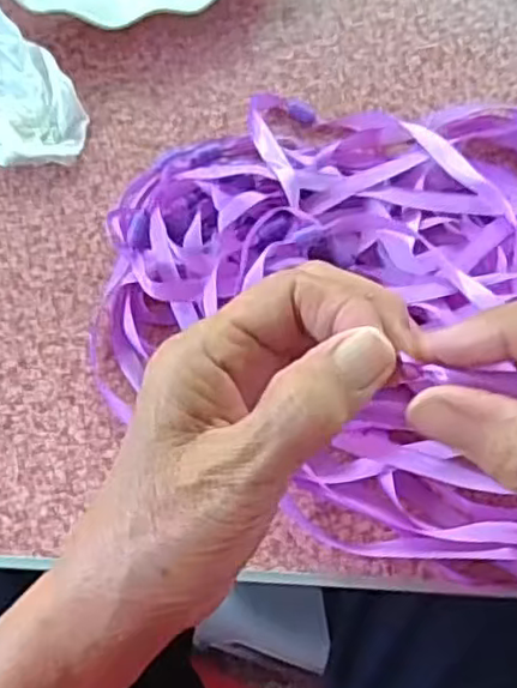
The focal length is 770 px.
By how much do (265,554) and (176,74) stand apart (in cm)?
26.4

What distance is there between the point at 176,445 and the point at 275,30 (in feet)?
1.00

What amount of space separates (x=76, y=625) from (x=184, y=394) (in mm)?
78

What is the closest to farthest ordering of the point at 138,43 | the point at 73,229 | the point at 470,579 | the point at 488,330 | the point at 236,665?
the point at 488,330 → the point at 470,579 → the point at 73,229 → the point at 138,43 → the point at 236,665

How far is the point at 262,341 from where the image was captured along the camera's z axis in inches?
9.30

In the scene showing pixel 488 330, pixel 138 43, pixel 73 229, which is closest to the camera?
pixel 488 330

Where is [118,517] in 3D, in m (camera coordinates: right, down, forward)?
(-0.042, 0.051, 0.226)

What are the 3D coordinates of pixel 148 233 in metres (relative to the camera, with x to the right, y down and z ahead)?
(-0.054, -0.054, 0.372)

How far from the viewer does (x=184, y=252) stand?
1.204 ft

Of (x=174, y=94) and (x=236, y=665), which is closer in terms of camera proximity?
(x=174, y=94)

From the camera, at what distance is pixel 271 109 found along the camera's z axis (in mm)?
423

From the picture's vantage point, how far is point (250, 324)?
0.770 feet

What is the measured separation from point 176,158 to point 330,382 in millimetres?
221

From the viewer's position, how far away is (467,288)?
352 mm

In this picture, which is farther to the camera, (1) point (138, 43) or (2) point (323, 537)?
(1) point (138, 43)

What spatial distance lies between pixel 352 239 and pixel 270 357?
0.526 ft

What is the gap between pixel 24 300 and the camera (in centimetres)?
38.0

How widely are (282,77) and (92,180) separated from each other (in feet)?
0.40

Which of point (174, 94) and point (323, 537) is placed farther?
point (174, 94)

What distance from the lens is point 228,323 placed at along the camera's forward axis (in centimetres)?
23.4

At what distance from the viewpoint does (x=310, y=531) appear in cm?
34.3

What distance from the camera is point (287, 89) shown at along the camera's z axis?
42.9 centimetres

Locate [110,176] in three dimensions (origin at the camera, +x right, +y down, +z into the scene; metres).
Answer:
(-0.078, -0.089, 0.406)
